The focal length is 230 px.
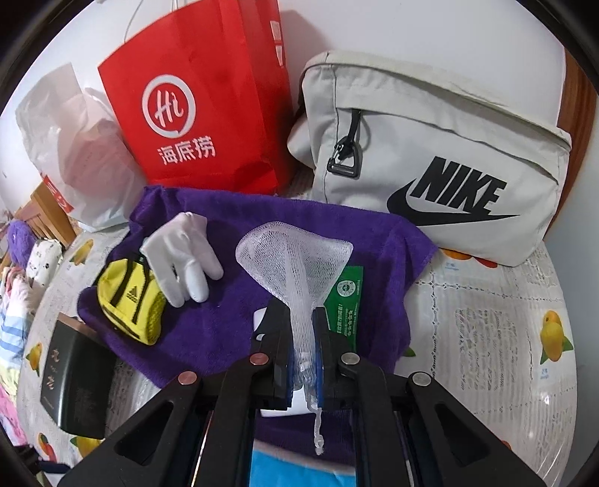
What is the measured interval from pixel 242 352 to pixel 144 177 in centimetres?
33.8

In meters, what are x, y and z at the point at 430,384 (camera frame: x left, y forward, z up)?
(-0.044, 0.063, -0.045)

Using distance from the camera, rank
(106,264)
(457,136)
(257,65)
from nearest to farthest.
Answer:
(457,136) < (257,65) < (106,264)

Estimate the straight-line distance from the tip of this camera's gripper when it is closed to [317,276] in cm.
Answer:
2.9

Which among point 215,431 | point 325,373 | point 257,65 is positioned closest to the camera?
point 215,431

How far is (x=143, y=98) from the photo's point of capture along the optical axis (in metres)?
0.180

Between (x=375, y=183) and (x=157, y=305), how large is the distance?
0.762 feet

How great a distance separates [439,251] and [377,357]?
0.475 ft

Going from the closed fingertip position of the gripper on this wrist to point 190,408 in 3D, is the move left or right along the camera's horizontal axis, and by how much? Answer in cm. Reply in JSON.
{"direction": "left", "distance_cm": 3.7}

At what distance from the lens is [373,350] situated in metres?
0.149

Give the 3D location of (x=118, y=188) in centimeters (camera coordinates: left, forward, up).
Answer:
(30.5, 27.5, 10.8)

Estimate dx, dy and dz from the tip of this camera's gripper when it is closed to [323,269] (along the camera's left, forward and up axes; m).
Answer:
(-0.011, 0.019, 0.027)

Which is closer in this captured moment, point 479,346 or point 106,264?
point 479,346

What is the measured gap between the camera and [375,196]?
0.208 metres

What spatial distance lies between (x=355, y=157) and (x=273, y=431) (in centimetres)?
22.2

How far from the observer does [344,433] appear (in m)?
0.108

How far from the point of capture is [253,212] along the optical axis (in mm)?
254

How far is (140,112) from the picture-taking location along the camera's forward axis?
0.196 meters

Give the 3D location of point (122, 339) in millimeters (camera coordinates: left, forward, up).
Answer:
(181, 165, -84)

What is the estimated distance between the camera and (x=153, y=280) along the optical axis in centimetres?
19.1

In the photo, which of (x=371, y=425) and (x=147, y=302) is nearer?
(x=371, y=425)

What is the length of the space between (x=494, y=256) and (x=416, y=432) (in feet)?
0.773

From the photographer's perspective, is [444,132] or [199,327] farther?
[199,327]

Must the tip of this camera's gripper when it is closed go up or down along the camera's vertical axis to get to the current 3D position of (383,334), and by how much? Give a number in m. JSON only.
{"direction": "down", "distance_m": 0.020}

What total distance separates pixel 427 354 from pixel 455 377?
0.114 ft

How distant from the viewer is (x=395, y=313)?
0.155 metres

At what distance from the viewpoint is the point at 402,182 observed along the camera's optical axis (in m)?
0.183
